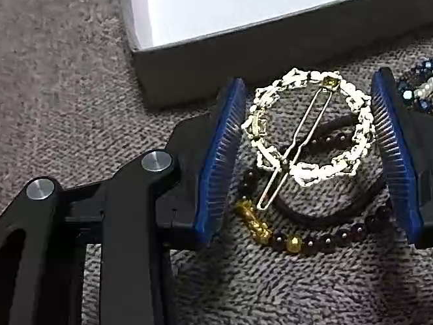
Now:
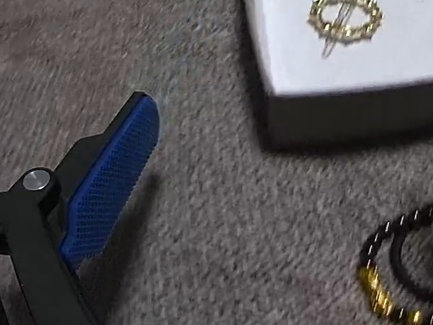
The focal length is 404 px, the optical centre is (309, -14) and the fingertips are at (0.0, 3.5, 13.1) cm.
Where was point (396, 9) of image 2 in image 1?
out of view
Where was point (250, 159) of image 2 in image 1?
[136, 119]
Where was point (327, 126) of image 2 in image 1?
[191, 75]
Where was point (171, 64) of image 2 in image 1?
[70, 54]
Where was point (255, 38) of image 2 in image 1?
[127, 15]
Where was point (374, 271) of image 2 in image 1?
[251, 202]
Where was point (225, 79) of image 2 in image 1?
[113, 57]
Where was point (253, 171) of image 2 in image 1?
[138, 129]
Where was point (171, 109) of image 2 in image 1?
[69, 90]
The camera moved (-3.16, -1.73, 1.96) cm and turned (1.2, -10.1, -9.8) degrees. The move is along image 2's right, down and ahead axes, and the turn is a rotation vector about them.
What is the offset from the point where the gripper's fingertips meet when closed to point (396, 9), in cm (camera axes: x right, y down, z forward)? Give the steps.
In image 1: out of view, so can't triangulate
Depth by eye: about 23.2 cm
Right of the camera = (x - centre x) * depth / focal length = (396 - 309) * 23.2 / 404 = 5.0 cm
Down from the camera = (y - centre y) * depth / focal length = (9 - (-14)) * 23.2 / 404 = 1.3 cm
Offset = (right, down, depth) - fingertips = (5.0, 1.3, 23.2) - (0.0, 3.5, 13.1) = (5.0, -2.2, 10.1) cm
If I closed now, would that point be between the fingertips? no
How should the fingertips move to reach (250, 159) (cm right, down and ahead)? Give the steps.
In image 1: (136, 119)
Lens distortion: large, but it has little effect on this depth
Corrected for the turn = (136, 119) rotated by (-1.2, 10.1, 9.8) degrees = (195, 96)
Disparity in y = 96 - 159 = -63 px
Pixels from centre = 96 - (-14) = 110 px
Depth = (focal length * move down - pixels from centre * move ahead) / disparity = (404 * (-1.73) - 110 * 1.96) / (-63) = (-698.92 - 215.6) / (-63) = -914.52 / (-63) = 14.5 cm
Right of the camera: about -2.3 cm
Down from the camera: about 6.7 cm
Offset = (right, down, depth) - fingertips = (-2.3, 6.7, 14.5) - (0.0, 3.5, 13.1) = (-2.3, 3.2, 1.4) cm
If I closed now, would that point be between the fingertips? no
